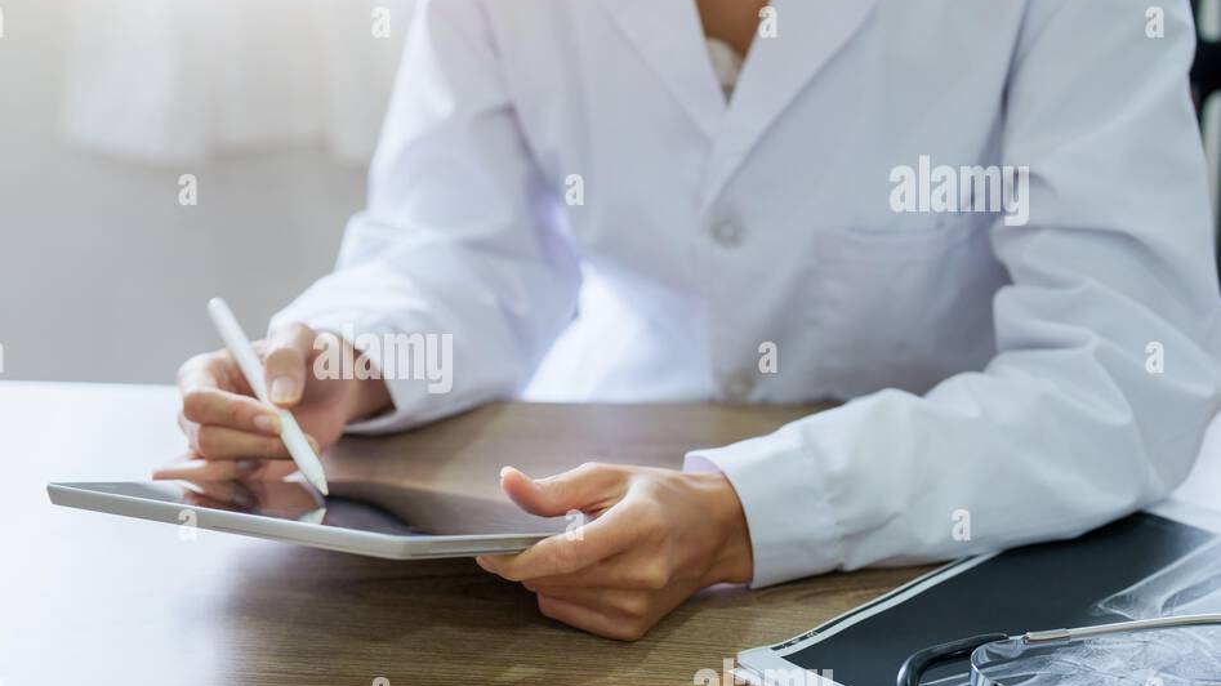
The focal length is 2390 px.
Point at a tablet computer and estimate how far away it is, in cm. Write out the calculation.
Position in the image: (328, 516)
Edge pixels: (47, 490), (560, 531)
Span in pixels = √((560 − 47)² + (531 − 490)²) = 515 px
Actual span ≈ 22.2 cm
Depth = focal length × actual span ÷ span in pixels = 2390 × 22.2 ÷ 515 = 103.0 cm
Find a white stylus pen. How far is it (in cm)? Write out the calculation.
Position in the image: (261, 392)
Edge pixels: (210, 299), (326, 494)
Span in pixels = √((326 − 210)² + (494 − 299)²) = 227 px
Actual span ≈ 11.1 cm
Depth = focal length × actual span ÷ span in pixels = 2390 × 11.1 ÷ 227 = 116.9 cm
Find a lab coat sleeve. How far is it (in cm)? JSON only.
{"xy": [449, 214], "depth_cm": 138.0}
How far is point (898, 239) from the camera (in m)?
1.294
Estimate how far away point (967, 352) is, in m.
1.353
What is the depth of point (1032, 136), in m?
1.209
